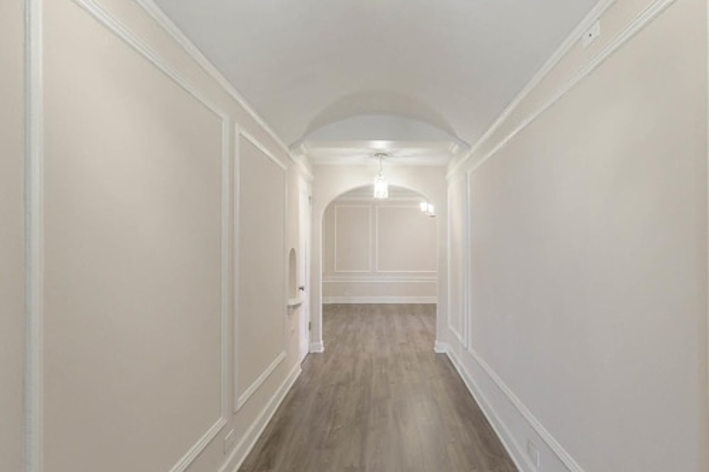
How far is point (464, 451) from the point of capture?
278 centimetres

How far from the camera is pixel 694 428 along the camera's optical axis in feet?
3.41

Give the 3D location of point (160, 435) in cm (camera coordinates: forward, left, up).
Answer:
(177, 84, -88)

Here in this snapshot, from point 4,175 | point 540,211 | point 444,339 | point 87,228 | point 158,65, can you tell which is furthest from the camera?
point 444,339

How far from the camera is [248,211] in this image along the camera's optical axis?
293 cm

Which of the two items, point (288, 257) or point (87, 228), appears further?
point (288, 257)

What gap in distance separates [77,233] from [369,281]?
9240 mm

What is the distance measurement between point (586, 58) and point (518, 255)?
126 centimetres

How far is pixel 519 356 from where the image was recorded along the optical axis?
2.51 meters

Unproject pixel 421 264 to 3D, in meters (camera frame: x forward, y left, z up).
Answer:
(10.29, -1.82, -0.77)

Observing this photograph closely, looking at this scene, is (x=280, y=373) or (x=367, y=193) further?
(x=367, y=193)

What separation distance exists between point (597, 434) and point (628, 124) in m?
1.25

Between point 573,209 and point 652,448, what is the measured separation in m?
1.03

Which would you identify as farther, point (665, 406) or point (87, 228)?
point (87, 228)

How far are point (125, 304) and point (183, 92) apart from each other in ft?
3.48

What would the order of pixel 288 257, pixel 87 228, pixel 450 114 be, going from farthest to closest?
pixel 288 257, pixel 450 114, pixel 87 228

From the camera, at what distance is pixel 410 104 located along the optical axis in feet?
11.7

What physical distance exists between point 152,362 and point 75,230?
68 cm

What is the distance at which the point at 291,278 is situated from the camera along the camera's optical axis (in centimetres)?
466

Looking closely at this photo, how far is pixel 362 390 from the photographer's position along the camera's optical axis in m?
4.10

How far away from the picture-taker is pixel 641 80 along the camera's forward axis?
4.32 ft

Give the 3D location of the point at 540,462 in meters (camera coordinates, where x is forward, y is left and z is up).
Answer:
(2.14, -1.09, -1.32)

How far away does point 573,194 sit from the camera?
1806 mm
